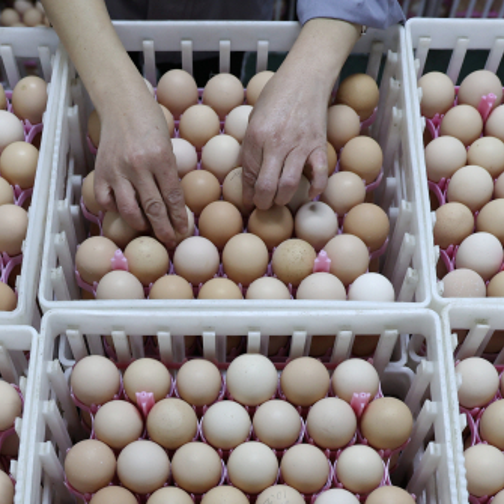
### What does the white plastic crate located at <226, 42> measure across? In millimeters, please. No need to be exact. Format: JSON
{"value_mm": 353}

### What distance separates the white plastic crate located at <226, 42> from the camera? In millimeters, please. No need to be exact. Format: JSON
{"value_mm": 840}

